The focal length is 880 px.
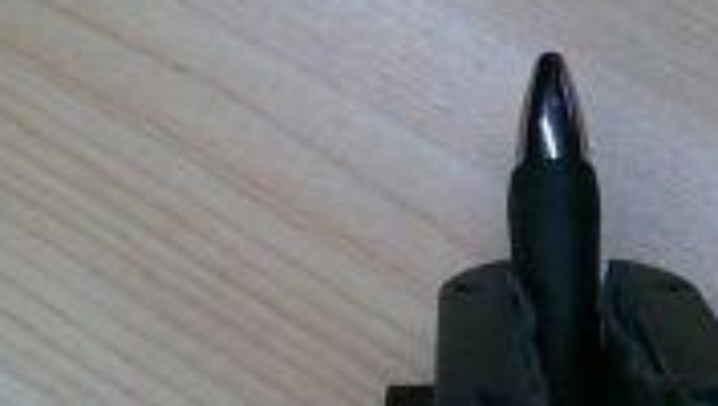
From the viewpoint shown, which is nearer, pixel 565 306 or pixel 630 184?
pixel 565 306

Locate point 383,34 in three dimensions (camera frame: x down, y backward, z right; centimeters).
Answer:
(-2.7, -14.5, 0.4)

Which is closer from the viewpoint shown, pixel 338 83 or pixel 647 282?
pixel 647 282

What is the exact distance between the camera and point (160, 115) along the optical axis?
0.15m

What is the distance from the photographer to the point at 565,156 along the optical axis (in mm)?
94

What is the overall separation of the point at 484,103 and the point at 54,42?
73mm

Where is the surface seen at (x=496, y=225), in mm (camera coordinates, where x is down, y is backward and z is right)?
(3, -129, 21)

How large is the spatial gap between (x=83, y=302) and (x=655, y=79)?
93 millimetres

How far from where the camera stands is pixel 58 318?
0.453ft

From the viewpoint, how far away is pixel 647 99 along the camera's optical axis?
0.13 meters

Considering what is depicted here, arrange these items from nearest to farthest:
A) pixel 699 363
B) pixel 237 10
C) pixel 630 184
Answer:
pixel 699 363
pixel 630 184
pixel 237 10

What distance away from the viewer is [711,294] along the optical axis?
11.9 cm

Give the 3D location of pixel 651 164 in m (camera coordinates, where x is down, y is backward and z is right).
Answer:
(-0.006, -0.127, 0.043)

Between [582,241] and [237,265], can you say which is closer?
[582,241]

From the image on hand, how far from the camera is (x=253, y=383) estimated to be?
0.420 feet

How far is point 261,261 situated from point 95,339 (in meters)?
0.03

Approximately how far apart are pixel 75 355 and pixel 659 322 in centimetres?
8.9

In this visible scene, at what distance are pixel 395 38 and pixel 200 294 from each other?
0.165 ft

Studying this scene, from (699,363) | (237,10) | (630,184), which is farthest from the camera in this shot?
(237,10)

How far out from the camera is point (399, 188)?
0.13 m

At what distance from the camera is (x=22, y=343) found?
13.8 centimetres

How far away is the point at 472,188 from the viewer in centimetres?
13.2

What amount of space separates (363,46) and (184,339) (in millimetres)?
53
